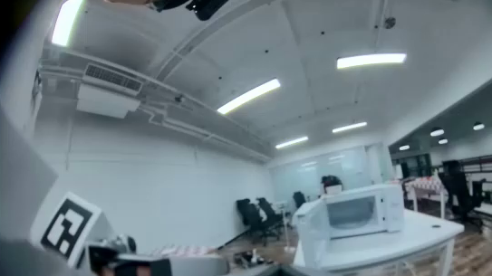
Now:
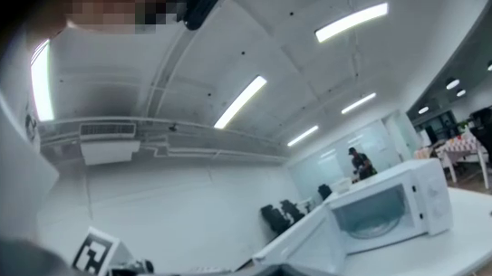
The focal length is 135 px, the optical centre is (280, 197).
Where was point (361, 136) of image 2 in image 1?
[342, 156]
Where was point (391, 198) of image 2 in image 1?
[364, 205]
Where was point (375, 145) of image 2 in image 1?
[353, 167]
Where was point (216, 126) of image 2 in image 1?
[218, 110]
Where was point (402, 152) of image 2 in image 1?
[375, 179]
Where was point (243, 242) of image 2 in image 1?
[214, 230]
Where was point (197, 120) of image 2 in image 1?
[200, 98]
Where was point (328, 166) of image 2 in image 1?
[306, 176]
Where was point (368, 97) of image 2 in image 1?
[359, 124]
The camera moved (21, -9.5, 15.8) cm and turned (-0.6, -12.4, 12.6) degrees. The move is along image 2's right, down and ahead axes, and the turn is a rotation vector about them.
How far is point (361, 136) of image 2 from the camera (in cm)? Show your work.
Same point in image 1: (342, 156)
Lens distortion: too large to triangulate
Estimated depth ~ 448.6 cm
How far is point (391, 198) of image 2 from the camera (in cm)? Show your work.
Same point in image 1: (364, 205)
Lens distortion: too large to triangulate
Estimated depth ~ 54.2 cm
